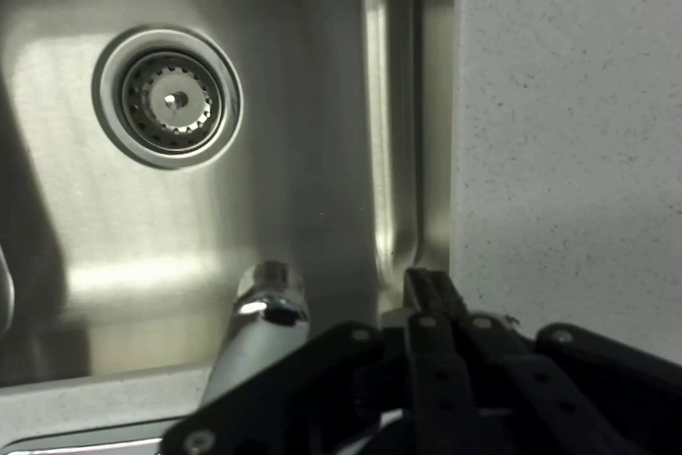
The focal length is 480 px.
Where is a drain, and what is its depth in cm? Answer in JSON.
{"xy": [164, 86], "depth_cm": 41.8}
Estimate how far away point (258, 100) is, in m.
0.419
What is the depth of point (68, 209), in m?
0.429
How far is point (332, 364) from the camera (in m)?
0.108
